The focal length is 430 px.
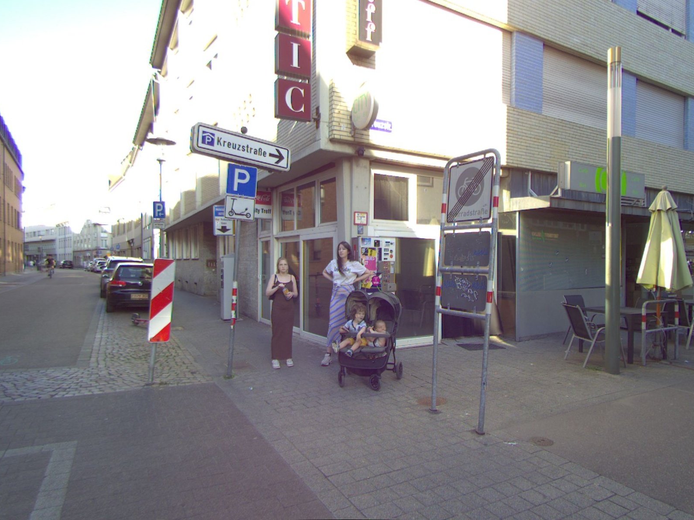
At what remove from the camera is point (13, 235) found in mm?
50088

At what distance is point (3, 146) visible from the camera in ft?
144

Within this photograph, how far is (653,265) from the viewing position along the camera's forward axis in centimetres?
667

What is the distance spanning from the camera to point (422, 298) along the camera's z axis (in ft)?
14.7

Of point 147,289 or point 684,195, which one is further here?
point 684,195

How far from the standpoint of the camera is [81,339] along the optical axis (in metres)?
8.01

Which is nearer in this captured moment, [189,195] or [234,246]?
[234,246]

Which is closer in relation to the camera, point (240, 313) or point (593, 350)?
point (593, 350)

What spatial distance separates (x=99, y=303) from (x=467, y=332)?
38.9 feet

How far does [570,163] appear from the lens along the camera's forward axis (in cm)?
790

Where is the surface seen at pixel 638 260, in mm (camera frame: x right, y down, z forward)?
(4676, 4, 6797)

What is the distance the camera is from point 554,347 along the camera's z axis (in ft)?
24.1

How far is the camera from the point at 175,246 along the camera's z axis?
75.3 feet

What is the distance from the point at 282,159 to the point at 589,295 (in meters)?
7.52

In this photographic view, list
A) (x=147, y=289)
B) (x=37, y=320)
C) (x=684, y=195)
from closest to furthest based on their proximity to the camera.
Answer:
(x=147, y=289) → (x=37, y=320) → (x=684, y=195)

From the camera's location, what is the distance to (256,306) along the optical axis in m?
10.6

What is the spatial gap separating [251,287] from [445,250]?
291 inches

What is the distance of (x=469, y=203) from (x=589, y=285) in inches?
270

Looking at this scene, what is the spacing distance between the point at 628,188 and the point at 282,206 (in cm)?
738

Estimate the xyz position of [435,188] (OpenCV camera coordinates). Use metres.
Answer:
(0.93, -0.73, 4.52)

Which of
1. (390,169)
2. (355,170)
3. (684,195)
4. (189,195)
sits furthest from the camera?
(189,195)

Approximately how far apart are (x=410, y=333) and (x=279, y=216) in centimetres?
416

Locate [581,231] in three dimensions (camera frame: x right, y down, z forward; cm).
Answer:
(521, -62, 945)
